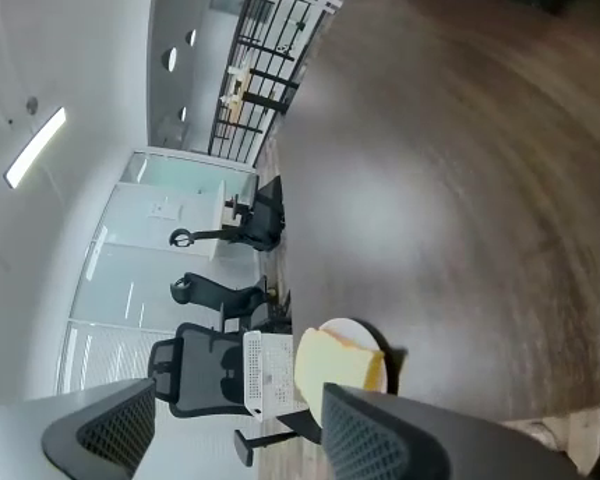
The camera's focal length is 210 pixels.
Query: is the spot at (296,242) nearer to camera compared to the spot at (127,363)
Result: yep
Query: Taking depth into account, what's the distance between the spot at (120,334) and the spot at (203,297)?
Result: roughly 1.26m
Query: What depth would a depth sensor at the camera report for the spot at (108,150)?
Result: roughly 2.70m
Query: How far is the spot at (66,222) from where the picture was taken?
Result: roughly 1.79m
Query: Tell me how far into the scene the spot at (120,334) sits, measured from the camera.
Result: roughly 1.61m
Query: Please give distance of the spot at (108,150) from the spot at (66,222).
Result: roughly 1.66m
Query: Guess how far the spot at (110,288) is from the lens.
Result: roughly 1.79m
